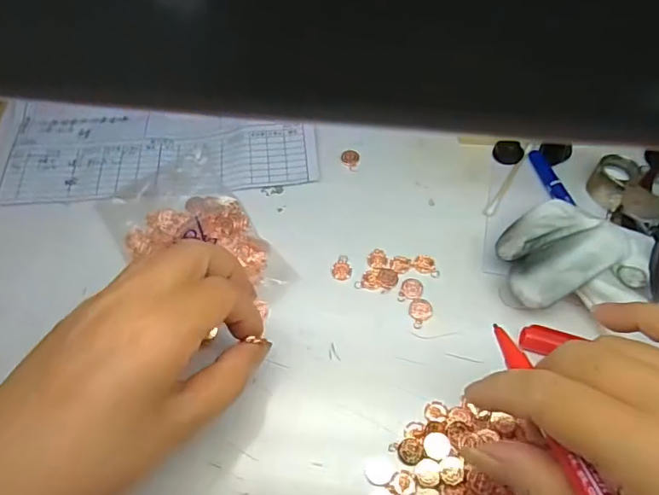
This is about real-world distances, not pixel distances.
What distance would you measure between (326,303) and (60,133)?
0.728ft

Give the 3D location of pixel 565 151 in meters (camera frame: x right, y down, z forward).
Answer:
(0.154, -0.062, 0.320)

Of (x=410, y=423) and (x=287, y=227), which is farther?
(x=287, y=227)

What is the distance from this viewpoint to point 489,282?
28.3cm

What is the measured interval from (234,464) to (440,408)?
0.338 ft

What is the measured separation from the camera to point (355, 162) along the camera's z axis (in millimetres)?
329

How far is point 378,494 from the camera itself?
224 millimetres

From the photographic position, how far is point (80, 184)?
1.037 ft

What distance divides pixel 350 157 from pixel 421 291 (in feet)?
0.349

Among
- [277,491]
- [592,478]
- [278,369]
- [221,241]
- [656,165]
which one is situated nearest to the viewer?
[592,478]

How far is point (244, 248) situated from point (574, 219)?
186 millimetres

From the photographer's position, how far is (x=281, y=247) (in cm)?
29.3

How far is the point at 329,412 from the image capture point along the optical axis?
0.805 ft

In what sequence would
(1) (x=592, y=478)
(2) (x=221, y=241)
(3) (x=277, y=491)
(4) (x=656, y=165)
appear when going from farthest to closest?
(4) (x=656, y=165)
(2) (x=221, y=241)
(3) (x=277, y=491)
(1) (x=592, y=478)

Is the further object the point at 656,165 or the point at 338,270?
the point at 656,165

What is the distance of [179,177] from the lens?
1.052 feet

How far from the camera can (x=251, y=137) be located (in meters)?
0.332

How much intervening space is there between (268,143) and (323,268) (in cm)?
9.9

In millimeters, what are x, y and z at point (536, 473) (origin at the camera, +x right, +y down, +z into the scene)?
(73, 79, 173)

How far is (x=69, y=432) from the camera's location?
0.525 ft

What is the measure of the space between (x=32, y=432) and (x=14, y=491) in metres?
0.018

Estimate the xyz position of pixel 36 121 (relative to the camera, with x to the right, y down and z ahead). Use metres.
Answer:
(-0.204, -0.088, 0.343)

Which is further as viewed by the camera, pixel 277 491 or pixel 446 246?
pixel 446 246
